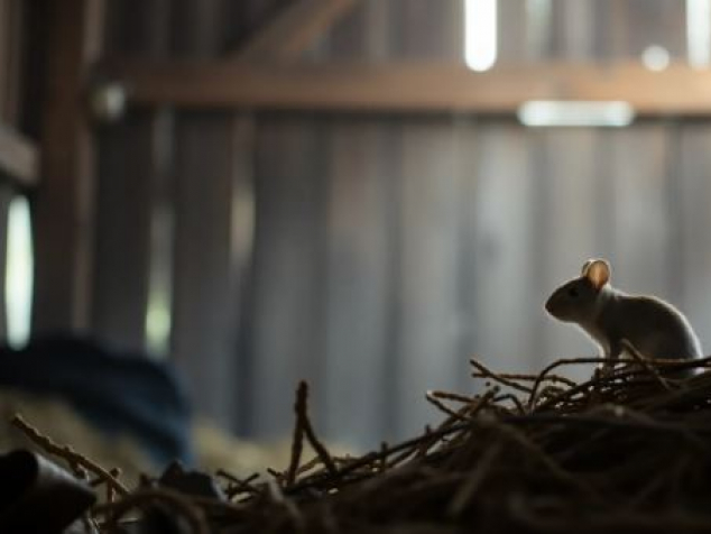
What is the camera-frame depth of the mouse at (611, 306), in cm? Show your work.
Opposite edges: (575, 277), (696, 359)
Actual span across the line of sight ≈ 14.4 cm
Span in the image = sqrt((696 - 575)^2 + (359 - 277)^2) = 146 px
Focal length ≈ 1340 px
Distance = focal length * actual span / span in the image = 1340 * 14.4 / 146 = 132.2 cm
